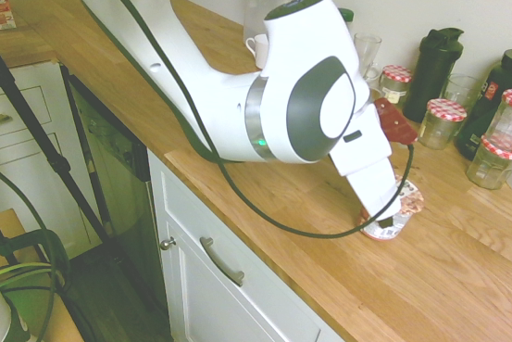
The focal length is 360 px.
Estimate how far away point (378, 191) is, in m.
0.406
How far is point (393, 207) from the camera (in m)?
0.417
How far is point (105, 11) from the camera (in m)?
0.270
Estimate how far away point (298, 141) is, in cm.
31.9
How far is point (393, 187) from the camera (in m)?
0.404
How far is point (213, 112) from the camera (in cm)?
36.7
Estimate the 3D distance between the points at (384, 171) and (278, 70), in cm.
16.6
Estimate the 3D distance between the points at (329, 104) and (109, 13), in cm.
18.9
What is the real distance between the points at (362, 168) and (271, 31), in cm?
17.2
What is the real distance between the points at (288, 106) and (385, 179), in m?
0.158
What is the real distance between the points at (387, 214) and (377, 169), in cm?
6.0
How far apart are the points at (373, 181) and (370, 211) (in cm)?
4.1
